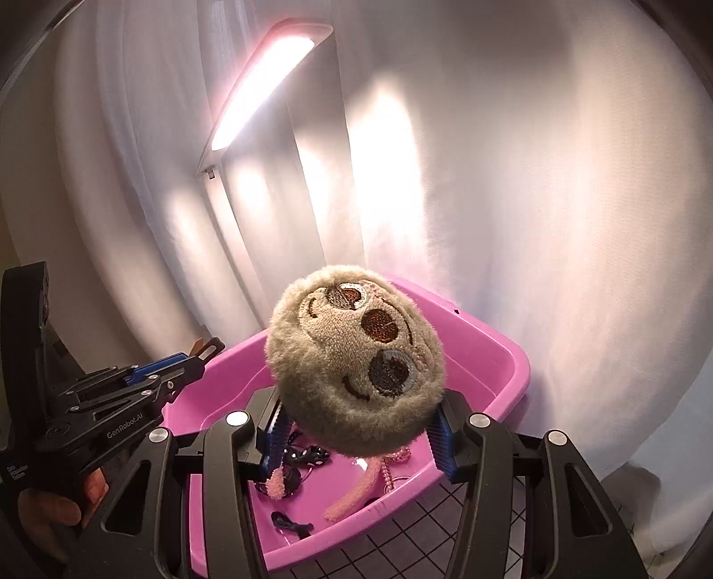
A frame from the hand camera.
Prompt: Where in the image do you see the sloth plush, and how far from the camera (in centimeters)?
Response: 357,370, 8.2 cm

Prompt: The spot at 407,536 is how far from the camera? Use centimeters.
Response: Approx. 24.4 cm

